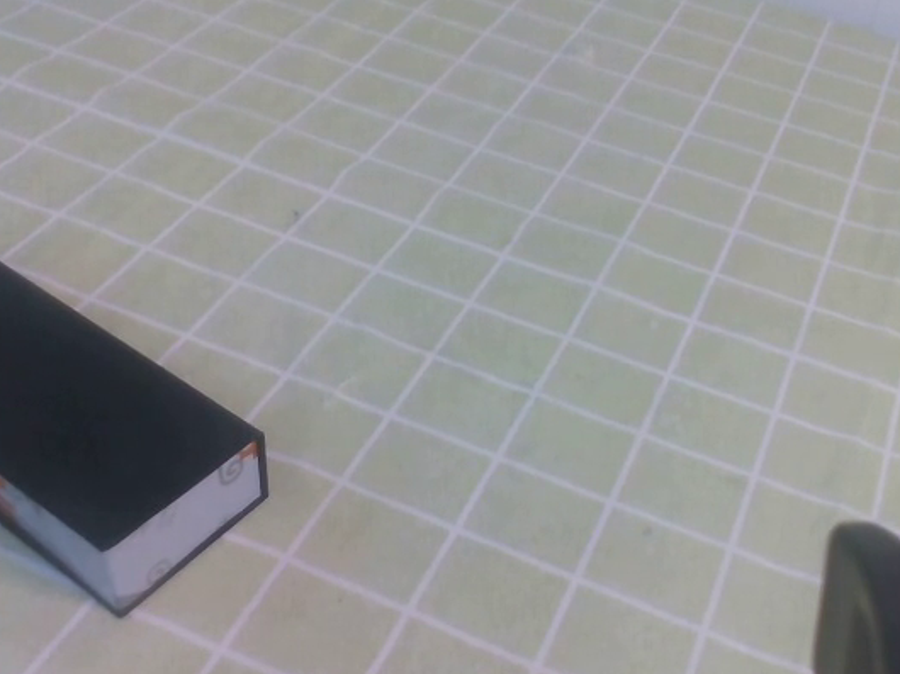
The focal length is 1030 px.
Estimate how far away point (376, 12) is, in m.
0.709
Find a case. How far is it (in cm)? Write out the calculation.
Location: (94, 437)
Edges: (16, 531), (134, 350)
Apparent size = sqrt((134 - 16)^2 + (531 - 350)^2) = 216 px
Actual size: about 7.8 cm
Depth = focal length * actual size / apparent size = 1030 * 7.8 / 216 = 37.2 cm
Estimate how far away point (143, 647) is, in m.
0.357
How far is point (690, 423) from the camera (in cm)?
45.5
